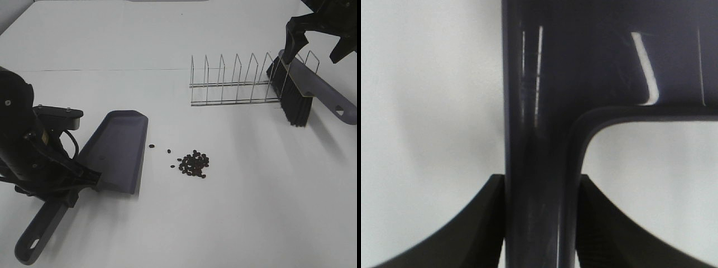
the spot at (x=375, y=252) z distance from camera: 166 millimetres
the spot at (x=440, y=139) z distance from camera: 149 millimetres
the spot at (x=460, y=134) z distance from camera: 149 millimetres
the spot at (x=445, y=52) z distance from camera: 137 millimetres
